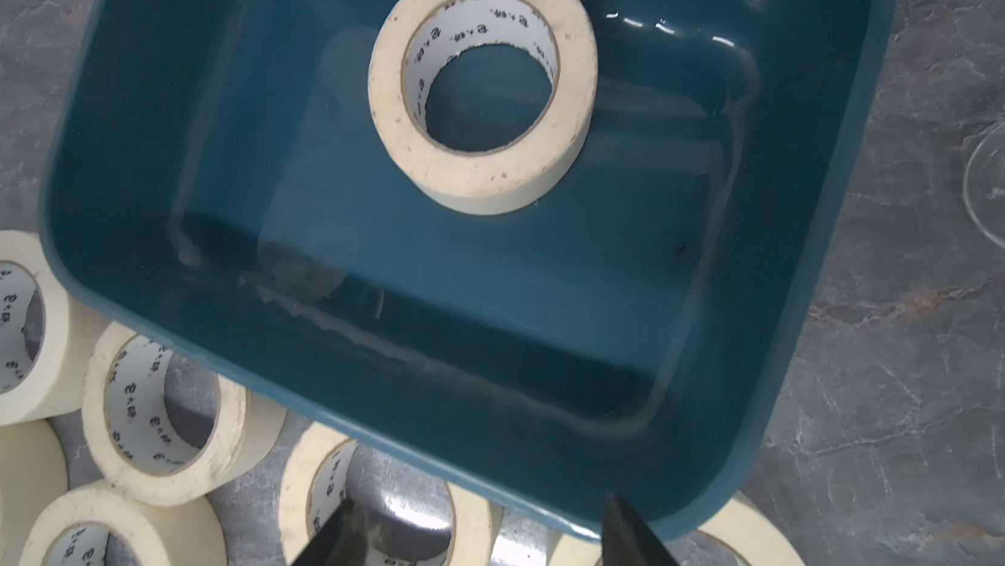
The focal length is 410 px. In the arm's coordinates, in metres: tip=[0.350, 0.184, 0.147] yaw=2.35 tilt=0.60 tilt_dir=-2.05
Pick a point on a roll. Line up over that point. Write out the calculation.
Roll: at (487, 0)
Going straight down, the gripper lands at: (527, 416)
Gap right in the picture: about -0.017 m
Gap up in the picture: about 0.196 m
Picture right, in the arm's axes = (cos(yaw), sin(yaw)) = (cos(2.35), sin(2.35)) = (-0.703, 0.711)
Picture up, in the arm's axes = (-sin(yaw), cos(yaw)) = (-0.711, -0.703)
Move = gap right * picture right + gap up * picture up = -0.017 * (-0.703, 0.711) + 0.196 * (-0.711, -0.703) = (-0.127, -0.150) m
New position = tip + move = (0.350, 0.184) + (-0.127, -0.150) = (0.223, 0.034) m
Length of the move = sqrt((-0.127)^2 + (-0.150)^2) = 0.197 m
Already lined up (within 0.02 m)? 0.197 >= 0.02, so no
